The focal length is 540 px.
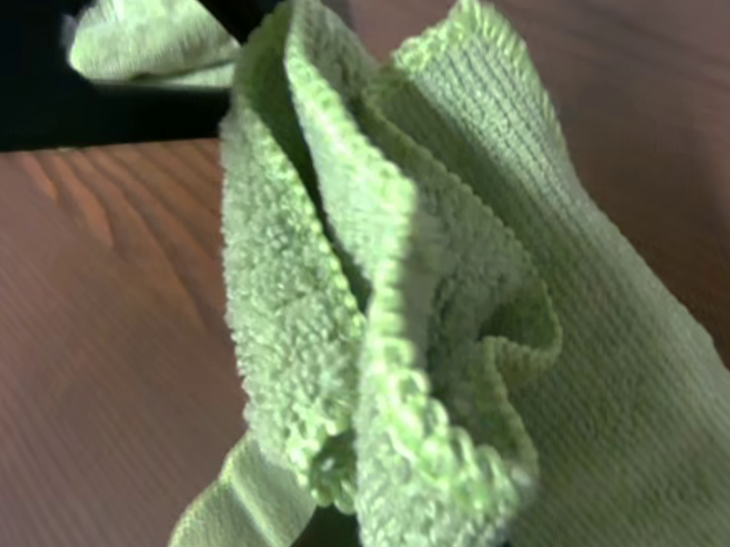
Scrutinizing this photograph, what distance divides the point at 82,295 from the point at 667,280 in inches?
9.97

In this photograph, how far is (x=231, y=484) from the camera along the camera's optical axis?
7.39 inches

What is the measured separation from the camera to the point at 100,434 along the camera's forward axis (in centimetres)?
22.2

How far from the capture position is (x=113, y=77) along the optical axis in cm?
29.3

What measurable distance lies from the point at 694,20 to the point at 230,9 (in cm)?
21.9

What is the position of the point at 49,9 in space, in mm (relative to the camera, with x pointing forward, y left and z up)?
(80, 46, 39)

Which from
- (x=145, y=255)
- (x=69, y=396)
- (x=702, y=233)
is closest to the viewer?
(x=702, y=233)

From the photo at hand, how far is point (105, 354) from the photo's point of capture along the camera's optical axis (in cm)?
24.1

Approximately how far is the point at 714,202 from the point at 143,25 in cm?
28.7

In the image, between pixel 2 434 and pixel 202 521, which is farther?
pixel 2 434

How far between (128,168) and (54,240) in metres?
0.054

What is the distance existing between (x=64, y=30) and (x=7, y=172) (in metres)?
0.304

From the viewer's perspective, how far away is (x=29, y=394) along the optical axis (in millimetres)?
244

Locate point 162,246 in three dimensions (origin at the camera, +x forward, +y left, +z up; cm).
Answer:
(26.2, 9.7, 1.3)

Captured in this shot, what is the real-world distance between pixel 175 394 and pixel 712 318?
0.650 ft

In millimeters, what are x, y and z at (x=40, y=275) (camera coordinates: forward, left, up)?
(279, 164, -1)

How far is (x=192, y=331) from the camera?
0.233 m

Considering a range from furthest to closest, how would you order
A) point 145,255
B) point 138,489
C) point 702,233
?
point 145,255 > point 138,489 > point 702,233

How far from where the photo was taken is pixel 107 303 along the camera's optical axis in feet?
0.840

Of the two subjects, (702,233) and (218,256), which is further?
(218,256)

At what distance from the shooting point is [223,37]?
11.08 inches

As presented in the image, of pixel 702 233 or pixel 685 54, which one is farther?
pixel 685 54

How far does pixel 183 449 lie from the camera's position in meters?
0.208
